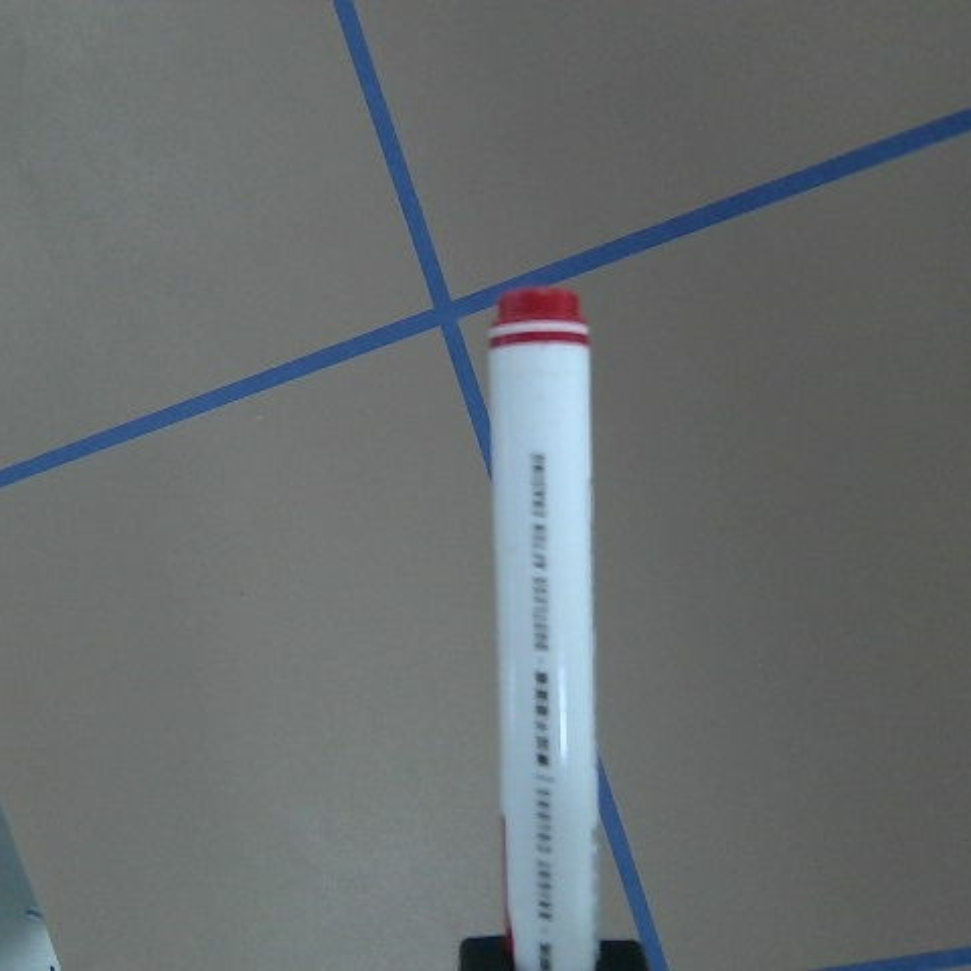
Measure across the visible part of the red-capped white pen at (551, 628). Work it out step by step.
Physical size ≈ 1.3 cm
Edge pixels: (498, 630), (593, 628)
Size in pixels = √((593 - 498)² + (630 - 628)²) = 95 px
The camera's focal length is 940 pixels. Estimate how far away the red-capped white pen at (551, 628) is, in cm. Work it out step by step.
Distance = focal length × physical size / size in pixels = 940 × 1.3 / 95 = 12.9 cm
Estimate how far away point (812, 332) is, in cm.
45.7
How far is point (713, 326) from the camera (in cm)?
46.8
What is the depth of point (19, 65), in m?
0.541
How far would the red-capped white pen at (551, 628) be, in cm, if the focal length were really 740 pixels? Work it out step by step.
Distance = focal length × physical size / size in pixels = 740 × 1.3 / 95 = 10.1 cm
